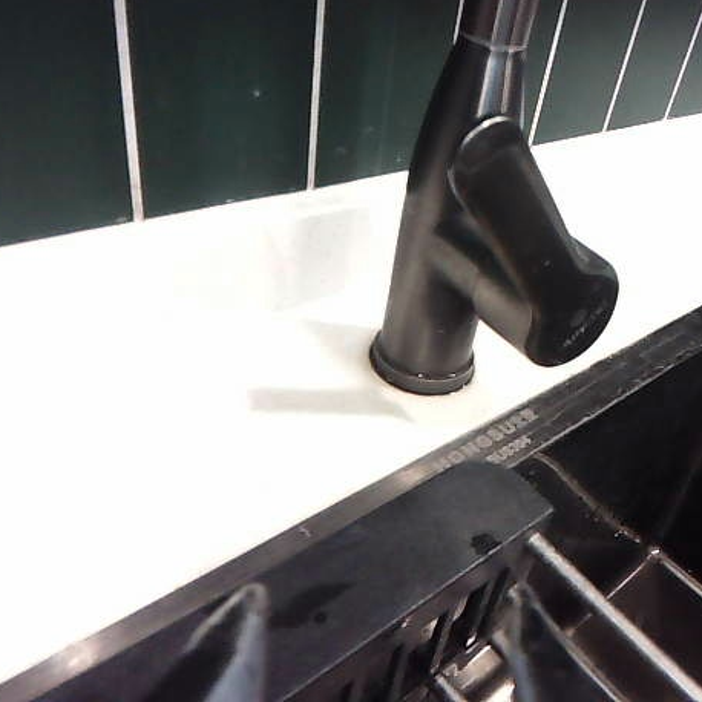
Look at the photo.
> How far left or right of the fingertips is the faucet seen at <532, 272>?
I'd say 3.1 centimeters right.
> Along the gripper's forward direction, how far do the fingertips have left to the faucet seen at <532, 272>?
Close to 12.6 centimeters.
